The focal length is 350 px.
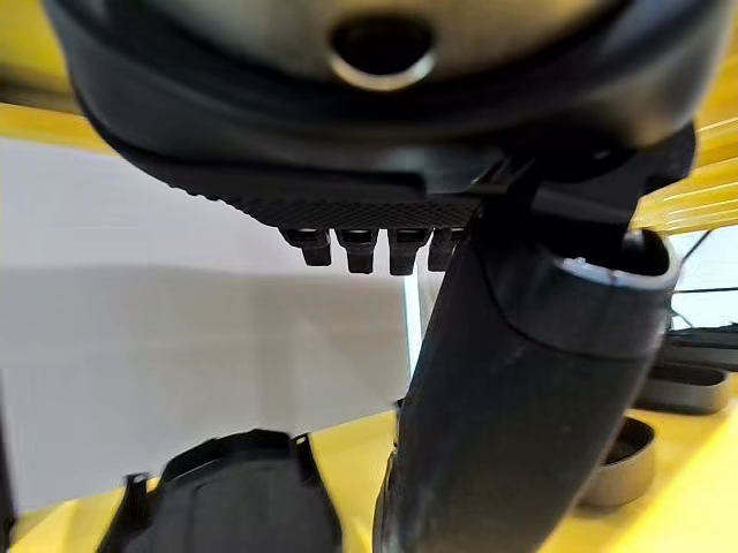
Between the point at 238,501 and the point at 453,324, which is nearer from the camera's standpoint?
the point at 453,324

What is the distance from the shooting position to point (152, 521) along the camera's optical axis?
0.18m

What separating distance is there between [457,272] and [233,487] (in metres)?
0.20

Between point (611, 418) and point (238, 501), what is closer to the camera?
point (611, 418)

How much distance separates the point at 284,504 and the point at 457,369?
0.17 metres

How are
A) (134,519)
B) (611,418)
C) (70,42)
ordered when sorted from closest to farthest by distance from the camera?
1. (70,42)
2. (611,418)
3. (134,519)

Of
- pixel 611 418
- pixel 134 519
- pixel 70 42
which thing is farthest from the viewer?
pixel 134 519

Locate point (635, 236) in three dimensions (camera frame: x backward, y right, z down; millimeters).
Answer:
(-61, 44, -10)

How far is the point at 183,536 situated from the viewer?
17.4 centimetres

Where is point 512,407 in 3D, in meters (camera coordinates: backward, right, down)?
(-0.067, 0.025, 0.022)

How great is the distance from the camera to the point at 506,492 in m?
0.07

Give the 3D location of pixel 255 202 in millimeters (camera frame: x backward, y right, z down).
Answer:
(-77, -29, -20)

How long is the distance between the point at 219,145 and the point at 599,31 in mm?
58

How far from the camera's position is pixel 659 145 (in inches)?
2.18

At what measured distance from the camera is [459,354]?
0.07 meters

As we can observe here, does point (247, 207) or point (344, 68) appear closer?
point (344, 68)

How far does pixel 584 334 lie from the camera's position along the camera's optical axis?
0.194 ft

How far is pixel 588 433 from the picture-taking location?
0.224 ft

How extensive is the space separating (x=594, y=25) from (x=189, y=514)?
24.3cm

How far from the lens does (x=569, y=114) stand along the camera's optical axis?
1.99 inches

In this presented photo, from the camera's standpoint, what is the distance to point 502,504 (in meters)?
0.08

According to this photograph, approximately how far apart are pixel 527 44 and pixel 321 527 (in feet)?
0.73
